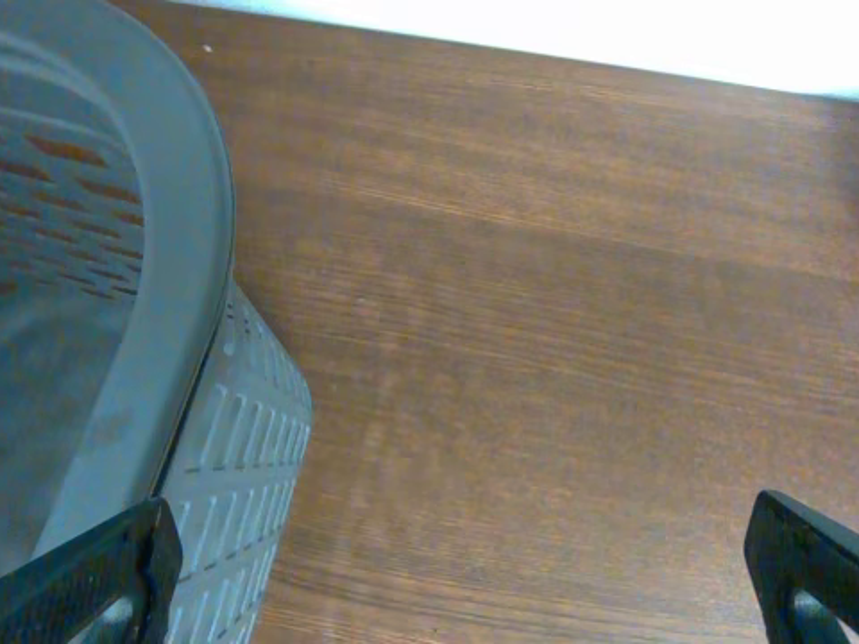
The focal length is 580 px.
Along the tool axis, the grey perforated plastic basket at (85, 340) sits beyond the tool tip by 27 centimeters.
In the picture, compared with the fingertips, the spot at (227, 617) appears lower.
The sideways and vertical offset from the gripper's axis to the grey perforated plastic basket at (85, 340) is 25 centimeters left and 11 centimeters down.
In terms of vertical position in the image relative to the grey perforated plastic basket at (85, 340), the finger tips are further down.
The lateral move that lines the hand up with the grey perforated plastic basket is 25 centimeters left.
